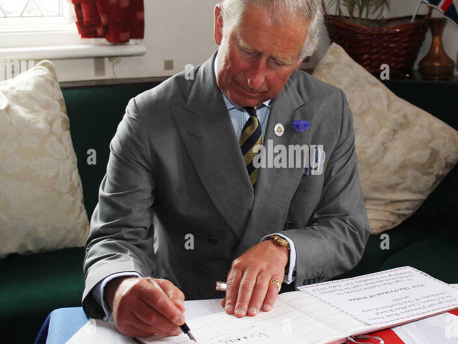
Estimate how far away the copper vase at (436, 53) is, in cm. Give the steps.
Opposite edges: (436, 17), (436, 80)
Real span ~ 26.8 cm
Span in the image = 80 - 17 = 63 px
Focal length ~ 710 px
Distance = focal length * real span / span in the image = 710 * 26.8 / 63 = 302.0 cm
